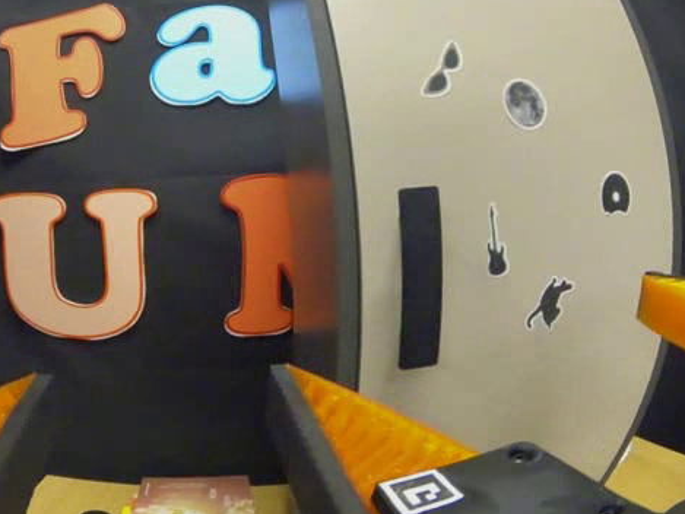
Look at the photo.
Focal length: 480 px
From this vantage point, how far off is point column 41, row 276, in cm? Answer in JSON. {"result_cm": 69.7}
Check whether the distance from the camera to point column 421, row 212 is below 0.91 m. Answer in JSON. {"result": true}
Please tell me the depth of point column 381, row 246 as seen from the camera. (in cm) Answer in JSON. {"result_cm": 37.0}
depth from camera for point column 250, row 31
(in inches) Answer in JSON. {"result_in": 31.7}
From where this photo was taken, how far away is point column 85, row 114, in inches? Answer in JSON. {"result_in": 28.2}
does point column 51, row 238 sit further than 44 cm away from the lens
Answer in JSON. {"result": true}
